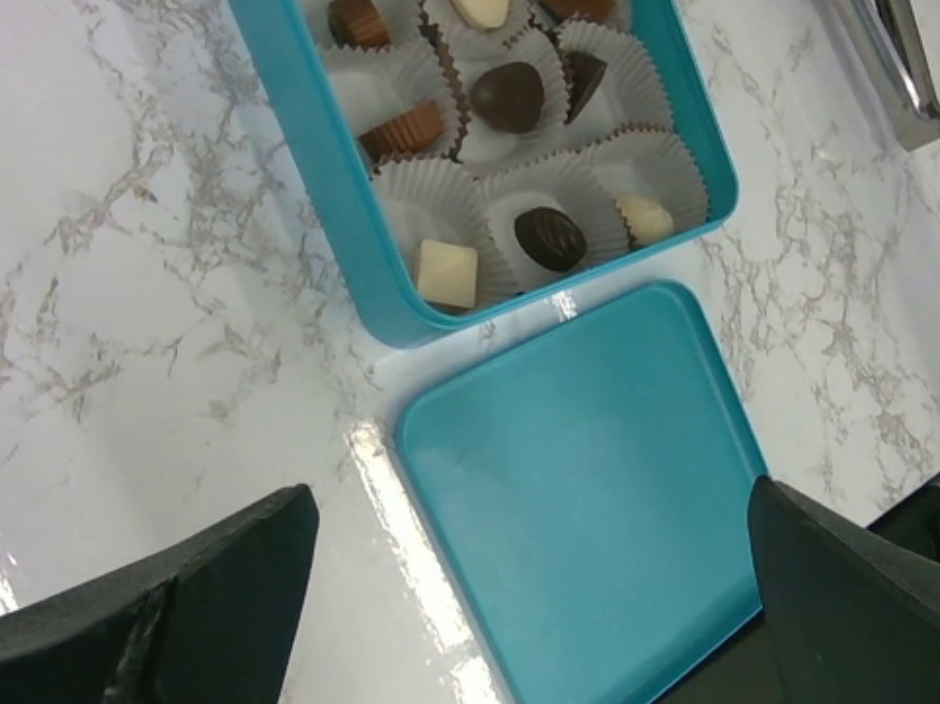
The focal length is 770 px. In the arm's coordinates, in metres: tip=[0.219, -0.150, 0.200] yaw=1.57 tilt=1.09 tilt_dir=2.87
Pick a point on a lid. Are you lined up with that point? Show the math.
Lid: at (584, 469)
Spot straight below the gripper: (320, 507)
Gap right in the image ≈ 0.130 m
Gap up in the image ≈ 0.019 m
Image right, in the arm's axes = (cos(yaw), sin(yaw)) = (cos(1.57), sin(1.57)) = (0.001, 1.000)
Image up, in the arm's axes = (-sin(yaw), cos(yaw)) = (-1.000, 0.001)
Move = gap right × image right + gap up × image up = 0.130 × (0.001, 1.000) + 0.019 × (-1.000, 0.001) = (-0.019, 0.130) m
Goal = tip + move = (0.219, -0.150) + (-0.019, 0.130) = (0.200, -0.020) m
Distance to move = √((-0.019)² + 0.130²) = 0.131 m
Lined up (within 0.02 m)? 0.131 ≥ 0.02, so no
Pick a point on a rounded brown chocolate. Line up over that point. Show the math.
Rounded brown chocolate: at (509, 96)
Spot straight below the gripper: (320, 507)
Gap right in the image ≈ 0.075 m
Gap up in the image ≈ 0.189 m
Image right, in the arm's axes = (cos(yaw), sin(yaw)) = (cos(1.57), sin(1.57)) = (0.001, 1.000)
Image up, in the arm's axes = (-sin(yaw), cos(yaw)) = (-1.000, 0.001)
Move = gap right × image right + gap up × image up = 0.075 × (0.001, 1.000) + 0.189 × (-1.000, 0.001) = (-0.189, 0.075) m
Goal = tip + move = (0.219, -0.150) + (-0.189, 0.075) = (0.030, -0.075) m
Distance to move = √((-0.189)² + 0.075²) = 0.203 m
Lined up already (within 0.02 m)? 0.203 ≥ 0.02, so no
